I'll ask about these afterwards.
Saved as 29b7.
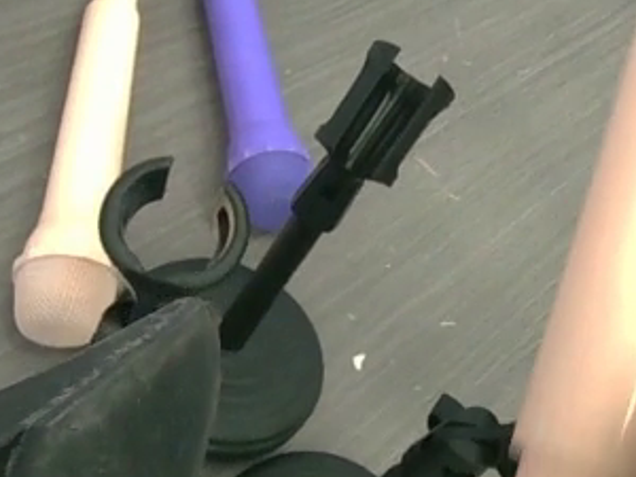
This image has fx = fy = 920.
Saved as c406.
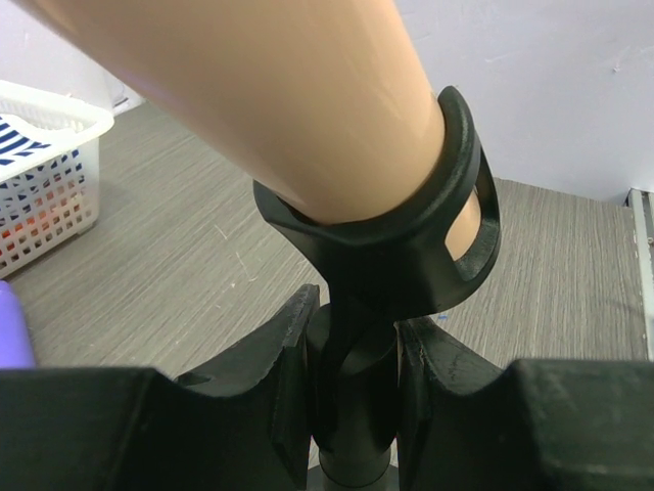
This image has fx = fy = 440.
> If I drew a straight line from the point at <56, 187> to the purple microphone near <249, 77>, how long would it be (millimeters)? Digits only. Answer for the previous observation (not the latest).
134
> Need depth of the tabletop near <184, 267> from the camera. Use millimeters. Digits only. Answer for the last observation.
407
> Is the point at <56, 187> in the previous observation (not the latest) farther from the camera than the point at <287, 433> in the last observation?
Yes
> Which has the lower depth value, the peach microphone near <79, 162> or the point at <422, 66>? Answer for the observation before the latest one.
peach microphone near <79, 162>
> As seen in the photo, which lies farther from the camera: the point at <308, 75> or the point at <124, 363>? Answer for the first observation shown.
point at <308, 75>
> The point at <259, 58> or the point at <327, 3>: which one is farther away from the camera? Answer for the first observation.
point at <327, 3>
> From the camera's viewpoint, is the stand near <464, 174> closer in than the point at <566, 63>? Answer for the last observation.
Yes
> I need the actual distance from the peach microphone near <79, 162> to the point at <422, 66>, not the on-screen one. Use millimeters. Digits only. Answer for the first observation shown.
269
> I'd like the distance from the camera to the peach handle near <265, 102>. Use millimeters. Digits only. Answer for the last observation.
56
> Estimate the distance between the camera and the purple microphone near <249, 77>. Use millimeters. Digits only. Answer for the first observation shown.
559
